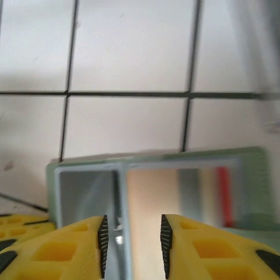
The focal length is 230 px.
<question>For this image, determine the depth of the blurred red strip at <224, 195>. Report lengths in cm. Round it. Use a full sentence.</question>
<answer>The distance between the lens and the blurred red strip at <224, 195> is 14 cm.</answer>
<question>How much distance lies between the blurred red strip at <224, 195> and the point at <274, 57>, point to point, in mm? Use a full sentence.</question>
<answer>Measured in 3D, the distance from the blurred red strip at <224, 195> to the point at <274, 57> is 80 mm.</answer>
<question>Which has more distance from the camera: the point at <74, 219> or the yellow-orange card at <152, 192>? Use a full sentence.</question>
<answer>Between the yellow-orange card at <152, 192> and the point at <74, 219>, the more distant from the lens is the point at <74, 219>.</answer>
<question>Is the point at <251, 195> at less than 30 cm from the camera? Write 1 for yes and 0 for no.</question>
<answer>1</answer>
